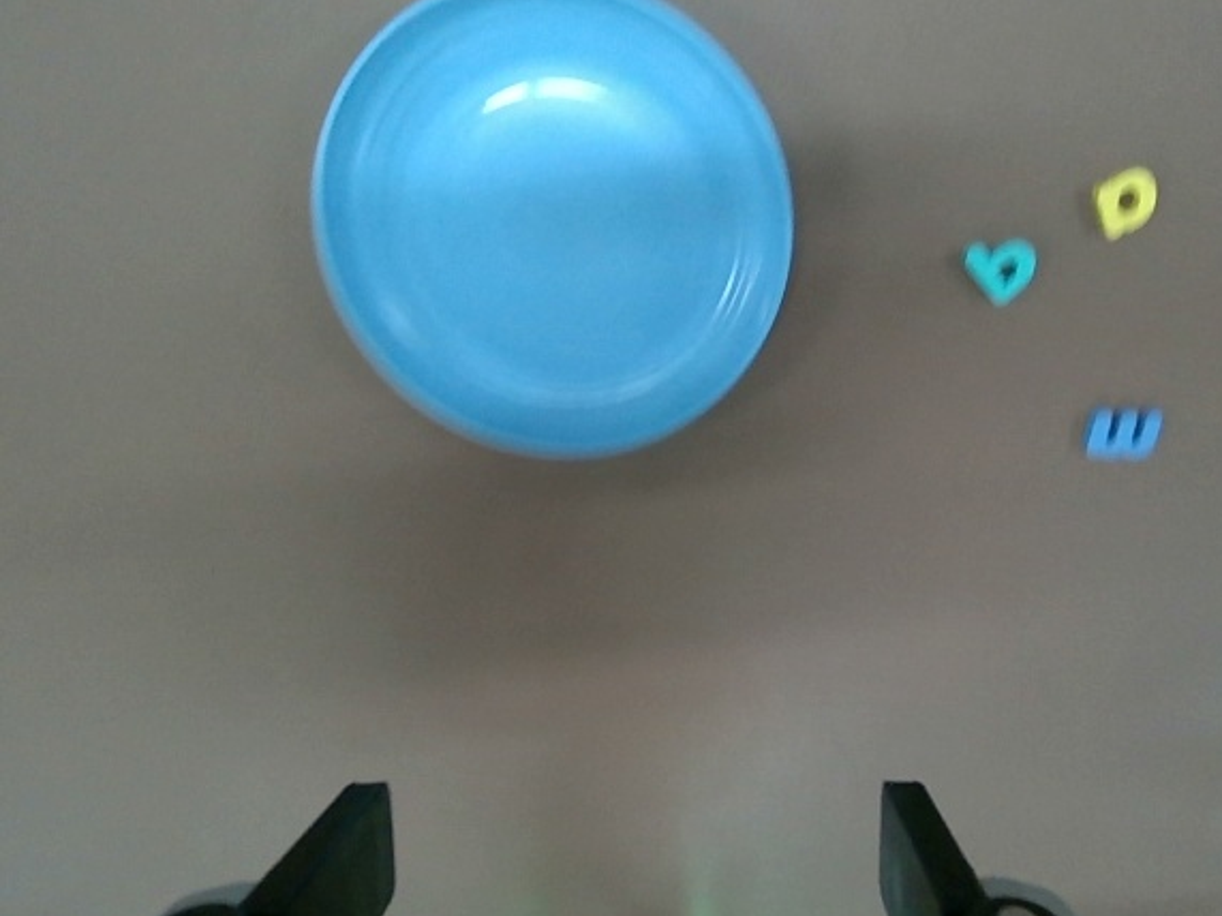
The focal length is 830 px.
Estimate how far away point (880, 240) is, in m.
0.378
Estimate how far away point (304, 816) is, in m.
0.528
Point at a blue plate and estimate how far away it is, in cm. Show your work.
Position in the image: (553, 212)
Endpoints: (311, 212), (792, 212)
Span in the image = 792 - 311 = 481 px
Real span ~ 19.7 cm
Distance = focal length * real span / span in the image = 830 * 19.7 / 481 = 34.0 cm
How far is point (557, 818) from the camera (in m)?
0.540
